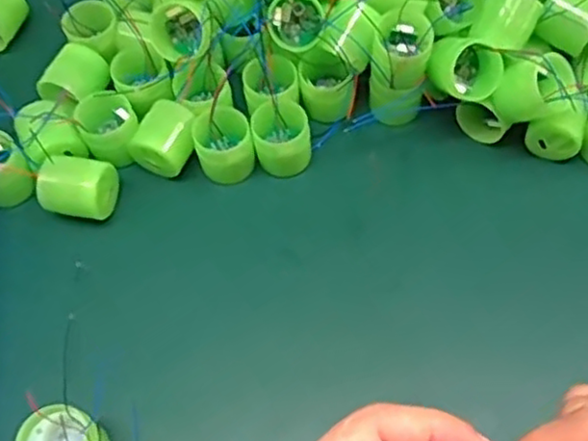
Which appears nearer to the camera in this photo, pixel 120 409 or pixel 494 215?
pixel 120 409

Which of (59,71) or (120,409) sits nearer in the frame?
(120,409)

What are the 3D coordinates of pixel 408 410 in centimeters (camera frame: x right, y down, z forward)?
(3.7, 6.1, 21.0)

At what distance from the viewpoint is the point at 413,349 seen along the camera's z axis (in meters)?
0.323

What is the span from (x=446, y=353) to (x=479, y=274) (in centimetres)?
4.7

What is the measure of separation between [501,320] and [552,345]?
2.8 cm

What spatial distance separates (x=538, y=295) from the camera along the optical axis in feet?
1.094

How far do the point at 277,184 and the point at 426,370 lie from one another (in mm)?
125

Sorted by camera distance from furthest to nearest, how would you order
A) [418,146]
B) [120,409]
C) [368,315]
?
[418,146] > [368,315] > [120,409]

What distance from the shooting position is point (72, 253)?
34.2cm

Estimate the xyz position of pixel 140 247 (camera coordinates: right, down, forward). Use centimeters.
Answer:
(-7.7, 1.4, 34.5)

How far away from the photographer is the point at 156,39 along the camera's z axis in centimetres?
36.0

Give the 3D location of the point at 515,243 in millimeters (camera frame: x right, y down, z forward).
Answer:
(117, 12, 344)

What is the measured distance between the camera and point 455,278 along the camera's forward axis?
1.117 ft

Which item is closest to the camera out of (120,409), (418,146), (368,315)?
(120,409)

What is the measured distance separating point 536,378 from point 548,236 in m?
0.077

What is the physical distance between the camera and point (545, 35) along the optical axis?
35.6 centimetres

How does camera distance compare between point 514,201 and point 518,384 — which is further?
point 514,201

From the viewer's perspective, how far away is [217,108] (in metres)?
0.354

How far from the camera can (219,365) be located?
312 millimetres

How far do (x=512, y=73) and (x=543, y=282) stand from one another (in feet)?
0.351

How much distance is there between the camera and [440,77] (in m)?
0.343

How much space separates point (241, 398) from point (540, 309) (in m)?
0.156
